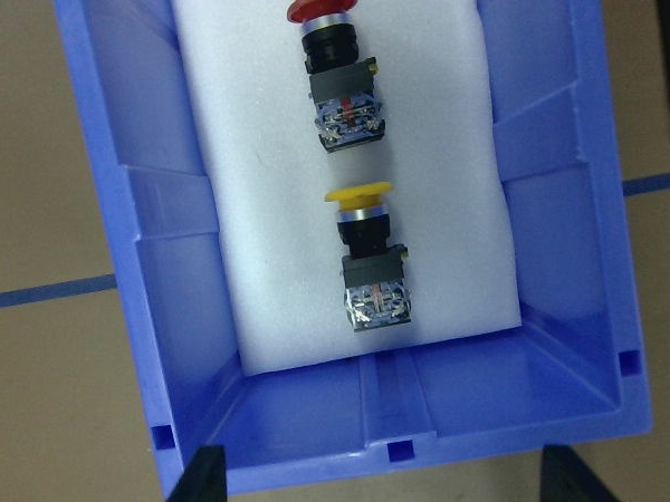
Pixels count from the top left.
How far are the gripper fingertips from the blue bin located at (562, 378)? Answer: 12.0 centimetres
